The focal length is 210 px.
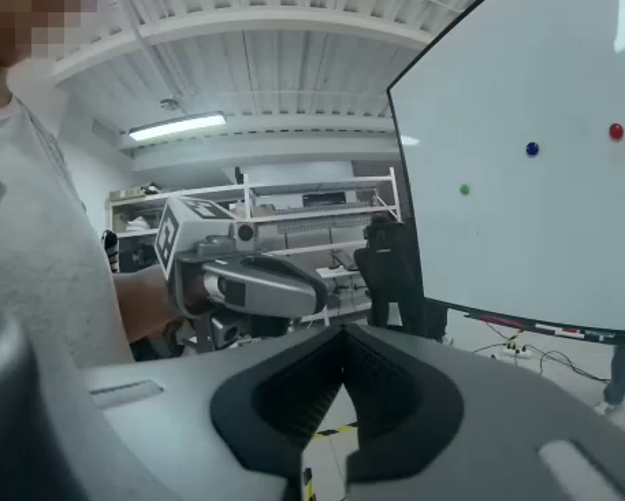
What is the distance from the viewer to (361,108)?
2.47m

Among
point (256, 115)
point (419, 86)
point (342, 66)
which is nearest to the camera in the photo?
point (419, 86)

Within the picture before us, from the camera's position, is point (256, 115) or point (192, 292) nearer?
point (192, 292)

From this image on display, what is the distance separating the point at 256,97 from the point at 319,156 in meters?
1.38

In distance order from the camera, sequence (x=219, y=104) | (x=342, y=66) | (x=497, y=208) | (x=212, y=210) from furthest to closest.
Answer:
(x=219, y=104), (x=342, y=66), (x=497, y=208), (x=212, y=210)

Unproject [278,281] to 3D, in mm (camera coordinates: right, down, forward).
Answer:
(-27, 24, 162)

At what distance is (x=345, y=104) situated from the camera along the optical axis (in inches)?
92.94

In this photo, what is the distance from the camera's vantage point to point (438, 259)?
2.065 feet

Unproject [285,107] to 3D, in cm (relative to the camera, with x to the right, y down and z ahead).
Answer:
(-41.3, -183.1, 233.2)

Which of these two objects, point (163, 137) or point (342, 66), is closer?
point (342, 66)

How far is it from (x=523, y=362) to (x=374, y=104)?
3.27 metres

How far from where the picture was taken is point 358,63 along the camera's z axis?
5.355 feet

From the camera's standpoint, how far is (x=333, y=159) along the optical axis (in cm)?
331.4

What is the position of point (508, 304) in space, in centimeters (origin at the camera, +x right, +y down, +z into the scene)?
(50.5, 16.1, 39.6)

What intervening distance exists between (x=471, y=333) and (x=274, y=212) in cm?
248.1

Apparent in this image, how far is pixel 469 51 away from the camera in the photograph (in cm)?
32.1

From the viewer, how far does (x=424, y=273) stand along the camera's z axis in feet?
2.31

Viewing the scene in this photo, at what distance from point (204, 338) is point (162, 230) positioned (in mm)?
126

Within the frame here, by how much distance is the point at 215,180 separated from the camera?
11.417 feet

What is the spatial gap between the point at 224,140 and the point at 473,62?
3214 mm

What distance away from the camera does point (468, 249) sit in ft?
1.65

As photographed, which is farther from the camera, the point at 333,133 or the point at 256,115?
the point at 333,133

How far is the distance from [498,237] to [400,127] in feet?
1.84
